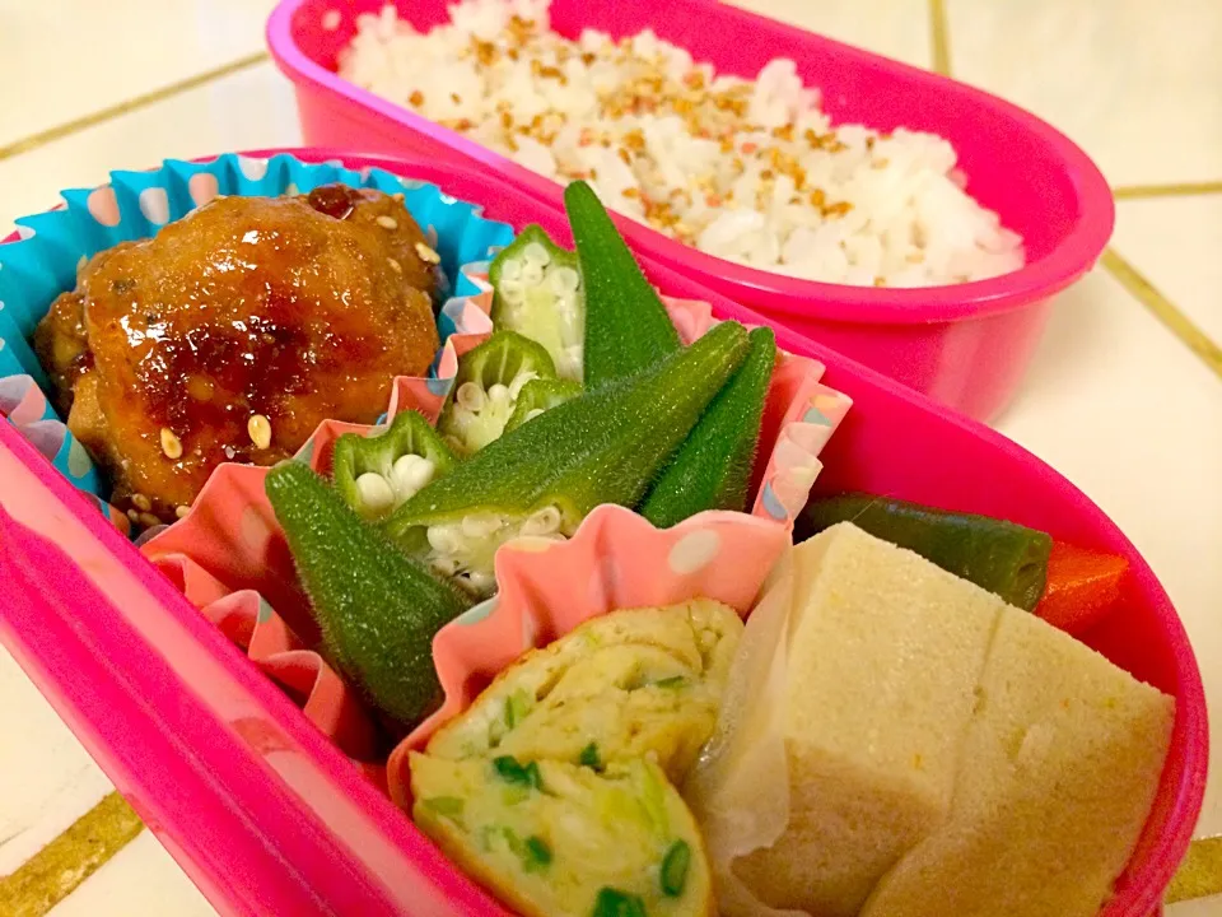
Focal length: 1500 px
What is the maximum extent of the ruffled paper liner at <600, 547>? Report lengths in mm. 63 mm
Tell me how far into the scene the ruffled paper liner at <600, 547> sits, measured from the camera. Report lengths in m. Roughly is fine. 0.14 m
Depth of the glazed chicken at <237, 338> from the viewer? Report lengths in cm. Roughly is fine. 16 cm
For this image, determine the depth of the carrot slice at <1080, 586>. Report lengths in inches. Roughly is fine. 6 in
